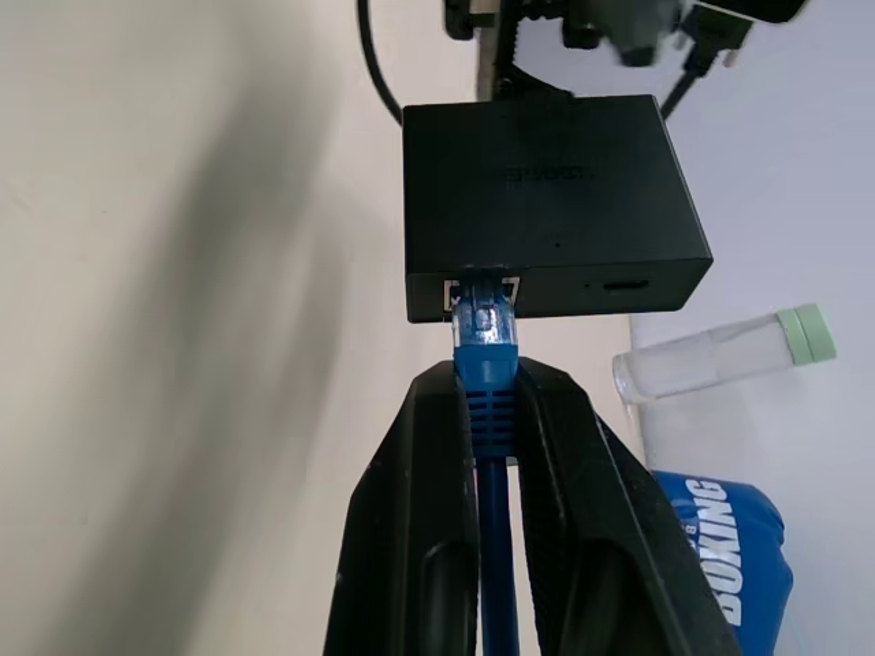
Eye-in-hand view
1. What's the grasp width for the small black box? Tell me briefly.
Something like 5.8cm.
2. depth of the small black box
Tell me briefly.
The camera is 11.1cm from the small black box.
